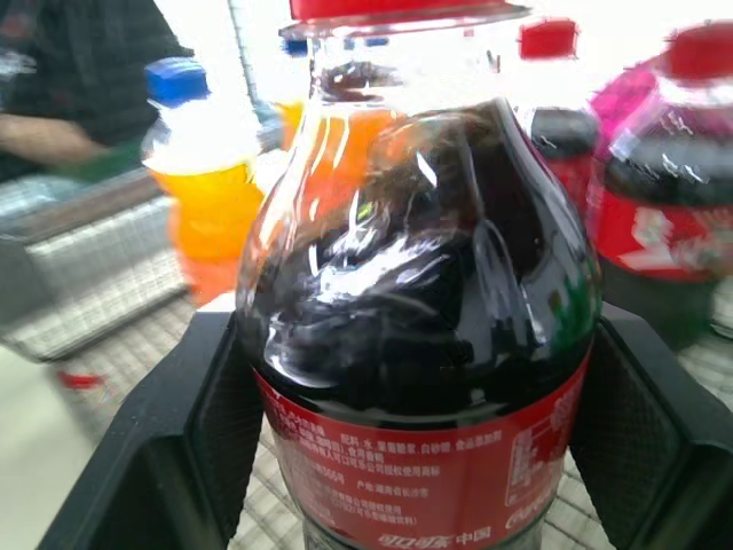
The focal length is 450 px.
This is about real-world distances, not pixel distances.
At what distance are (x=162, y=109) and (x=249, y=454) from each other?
0.200m

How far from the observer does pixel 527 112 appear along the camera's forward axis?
224 millimetres

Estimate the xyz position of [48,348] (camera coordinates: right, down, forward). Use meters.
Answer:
(-0.221, 0.053, 0.319)

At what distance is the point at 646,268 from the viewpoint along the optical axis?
19.6 cm

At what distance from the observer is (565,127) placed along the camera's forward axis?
0.218 m

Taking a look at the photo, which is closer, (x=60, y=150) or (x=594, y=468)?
(x=594, y=468)

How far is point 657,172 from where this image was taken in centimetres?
18.1

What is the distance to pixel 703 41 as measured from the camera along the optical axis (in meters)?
0.166

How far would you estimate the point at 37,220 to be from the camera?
0.332m

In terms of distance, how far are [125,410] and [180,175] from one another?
0.607ft

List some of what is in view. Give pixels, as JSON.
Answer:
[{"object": "bottle", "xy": [425, 309]}]

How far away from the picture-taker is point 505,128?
0.066m

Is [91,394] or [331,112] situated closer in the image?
[331,112]

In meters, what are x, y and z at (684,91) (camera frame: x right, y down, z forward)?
(0.128, -0.072, 0.177)

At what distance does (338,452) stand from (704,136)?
197mm

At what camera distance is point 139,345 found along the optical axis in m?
0.309
